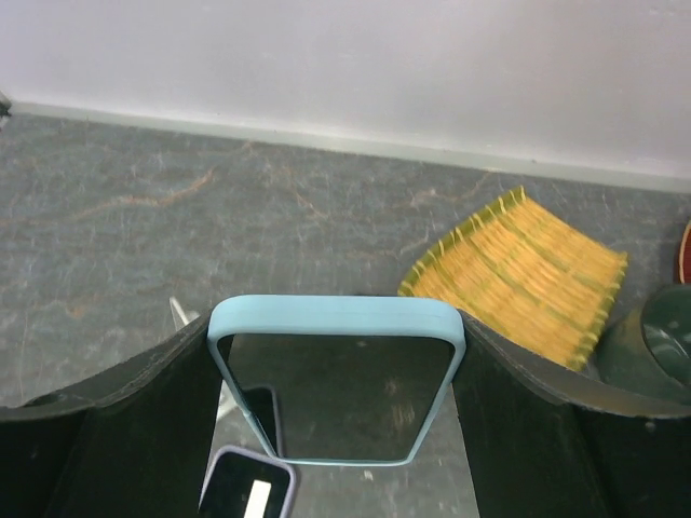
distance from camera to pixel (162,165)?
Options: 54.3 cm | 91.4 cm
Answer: 54.3 cm
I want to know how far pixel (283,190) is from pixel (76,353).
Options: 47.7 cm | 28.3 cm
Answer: 28.3 cm
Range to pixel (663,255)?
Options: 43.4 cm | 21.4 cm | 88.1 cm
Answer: 43.4 cm
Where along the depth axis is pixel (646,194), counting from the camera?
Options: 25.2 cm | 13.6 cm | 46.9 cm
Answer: 46.9 cm
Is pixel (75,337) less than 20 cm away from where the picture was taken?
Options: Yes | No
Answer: No
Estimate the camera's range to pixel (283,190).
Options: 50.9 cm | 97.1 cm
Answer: 50.9 cm
